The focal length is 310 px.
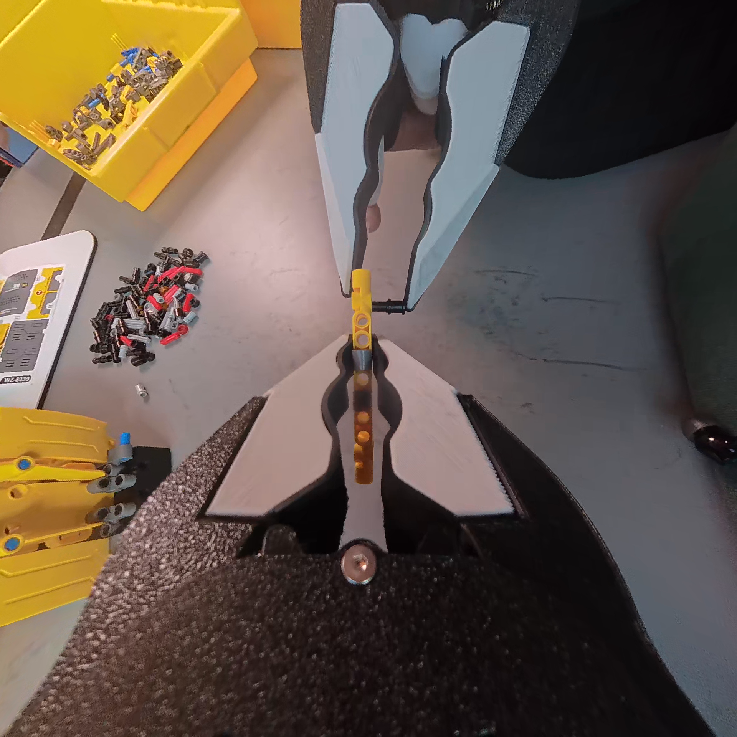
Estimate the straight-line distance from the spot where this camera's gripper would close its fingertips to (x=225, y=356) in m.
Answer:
0.129

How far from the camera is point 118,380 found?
0.250 meters

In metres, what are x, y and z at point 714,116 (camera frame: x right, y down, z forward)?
(0.191, -0.139, 0.171)

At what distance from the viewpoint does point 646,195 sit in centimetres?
17.8

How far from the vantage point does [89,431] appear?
0.174 meters

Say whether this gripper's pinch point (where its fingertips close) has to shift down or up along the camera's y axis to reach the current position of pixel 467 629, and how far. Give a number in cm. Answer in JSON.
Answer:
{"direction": "down", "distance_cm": 5.2}

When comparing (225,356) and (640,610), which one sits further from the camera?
(225,356)

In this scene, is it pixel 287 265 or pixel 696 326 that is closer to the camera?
pixel 696 326

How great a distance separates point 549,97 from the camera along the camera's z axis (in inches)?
7.63

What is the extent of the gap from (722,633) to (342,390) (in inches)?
6.79

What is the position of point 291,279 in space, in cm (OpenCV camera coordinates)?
(-5.8, -6.7, 23.3)

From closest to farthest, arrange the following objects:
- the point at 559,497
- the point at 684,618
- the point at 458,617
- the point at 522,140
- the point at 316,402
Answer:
the point at 458,617 < the point at 559,497 < the point at 316,402 < the point at 684,618 < the point at 522,140

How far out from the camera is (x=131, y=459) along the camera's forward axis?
187 mm

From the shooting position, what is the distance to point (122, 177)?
0.888 ft

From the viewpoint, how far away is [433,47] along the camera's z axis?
0.419 ft

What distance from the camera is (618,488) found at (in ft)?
0.462

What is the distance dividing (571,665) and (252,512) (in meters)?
0.057

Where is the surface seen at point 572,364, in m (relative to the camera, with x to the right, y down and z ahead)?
(0.107, -0.002, 0.162)

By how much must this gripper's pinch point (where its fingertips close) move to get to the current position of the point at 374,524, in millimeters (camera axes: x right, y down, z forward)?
(3, 98, 12)

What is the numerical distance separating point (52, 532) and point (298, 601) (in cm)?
17.2

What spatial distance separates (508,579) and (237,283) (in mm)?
255

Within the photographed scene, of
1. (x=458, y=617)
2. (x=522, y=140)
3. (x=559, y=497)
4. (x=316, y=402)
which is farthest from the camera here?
(x=522, y=140)

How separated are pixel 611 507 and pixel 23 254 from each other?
564mm

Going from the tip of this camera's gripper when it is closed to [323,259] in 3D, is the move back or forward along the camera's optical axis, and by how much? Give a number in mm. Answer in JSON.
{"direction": "forward", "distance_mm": 77}

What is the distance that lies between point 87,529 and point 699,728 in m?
0.226

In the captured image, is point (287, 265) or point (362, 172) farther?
point (287, 265)

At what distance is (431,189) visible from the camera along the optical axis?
0.122m
